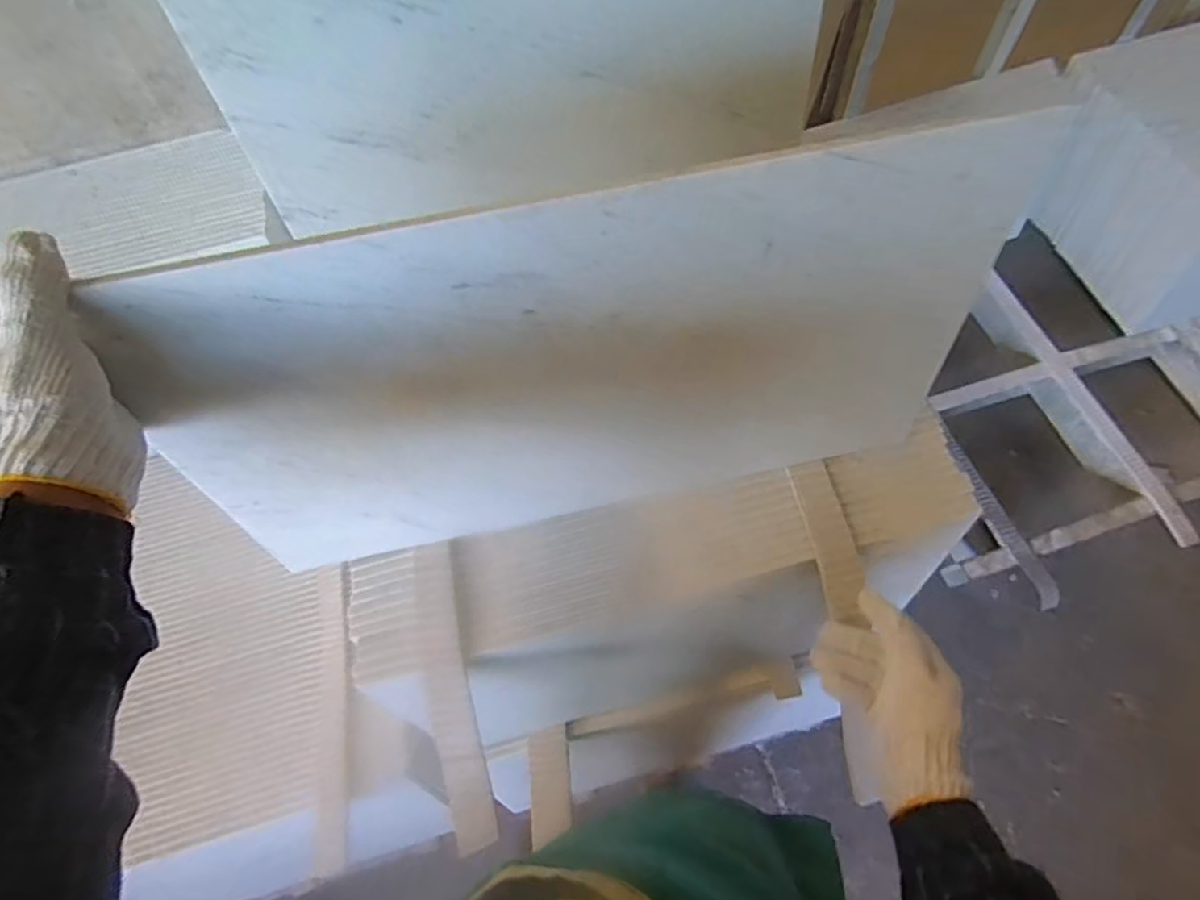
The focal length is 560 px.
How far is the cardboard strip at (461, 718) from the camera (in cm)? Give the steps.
Edges: (423, 547), (477, 850)
Physical size: about 27.9 cm
Size in pixels = sqrt((477 - 423)^2 + (850 - 547)^2) = 308 px
Depth = focal length * physical size / size in pixels = 560 * 27.9 / 308 = 50.7 cm
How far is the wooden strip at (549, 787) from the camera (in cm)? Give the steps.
Edges: (547, 728), (552, 839)
Physical size: about 14.2 cm
Size in pixels = sqrt((552 - 547)^2 + (839 - 728)^2) = 111 px
Depth = focal length * physical size / size in pixels = 560 * 14.2 / 111 = 71.6 cm
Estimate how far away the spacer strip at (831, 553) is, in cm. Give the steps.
Edges: (811, 462), (857, 625)
Physical size: about 16.2 cm
Size in pixels = sqrt((857 - 811)^2 + (625 - 462)^2) = 169 px
Depth = focal length * physical size / size in pixels = 560 * 16.2 / 169 = 53.7 cm
